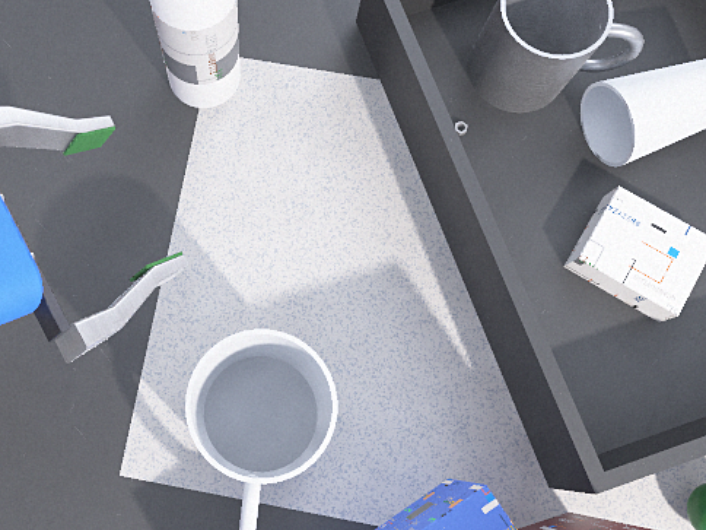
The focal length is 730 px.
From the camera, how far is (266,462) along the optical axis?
20.70 inches

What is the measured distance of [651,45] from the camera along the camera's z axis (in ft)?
2.133

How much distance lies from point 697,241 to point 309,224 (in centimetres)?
28.6

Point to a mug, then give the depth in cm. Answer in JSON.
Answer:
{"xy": [260, 411], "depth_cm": 53.4}

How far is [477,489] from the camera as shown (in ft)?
1.500

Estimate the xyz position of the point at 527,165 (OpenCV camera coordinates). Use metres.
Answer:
(0.136, -0.079, 0.610)

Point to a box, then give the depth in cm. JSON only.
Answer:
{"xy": [641, 254], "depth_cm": 57.3}

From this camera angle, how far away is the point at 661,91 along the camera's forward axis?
1.861ft

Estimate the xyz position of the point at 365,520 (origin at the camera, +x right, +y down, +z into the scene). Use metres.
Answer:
(0.008, 0.184, 0.529)

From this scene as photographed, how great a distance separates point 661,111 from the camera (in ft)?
1.852

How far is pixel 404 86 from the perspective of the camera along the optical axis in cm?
56.6

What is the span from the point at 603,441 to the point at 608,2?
0.316m

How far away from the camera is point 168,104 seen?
589mm

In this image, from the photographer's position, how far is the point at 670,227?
581mm
